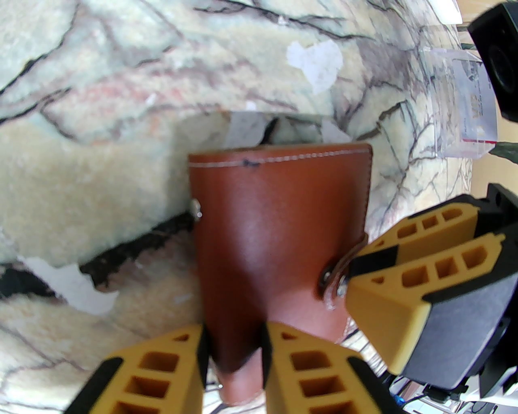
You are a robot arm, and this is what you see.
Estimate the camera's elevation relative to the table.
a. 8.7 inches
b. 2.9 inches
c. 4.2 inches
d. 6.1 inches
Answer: b
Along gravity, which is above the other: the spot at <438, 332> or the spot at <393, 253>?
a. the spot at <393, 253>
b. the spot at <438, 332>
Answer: b
